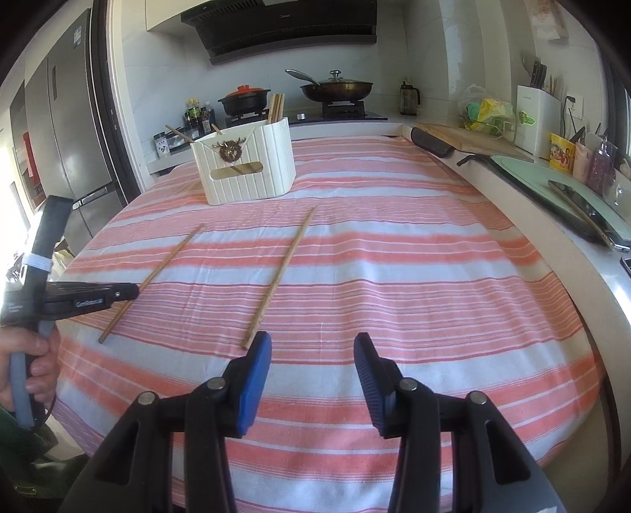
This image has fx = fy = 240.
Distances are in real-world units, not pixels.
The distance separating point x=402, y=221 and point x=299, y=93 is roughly 121.8 cm.
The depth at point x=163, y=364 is 16.8 cm.
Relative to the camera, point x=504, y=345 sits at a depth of 14.2 cm.
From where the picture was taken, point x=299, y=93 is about 106.6 cm away.
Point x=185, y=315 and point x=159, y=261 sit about 13.3 cm from each other.
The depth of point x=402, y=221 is 29.2 cm.
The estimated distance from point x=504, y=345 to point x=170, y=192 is 69.3 cm.
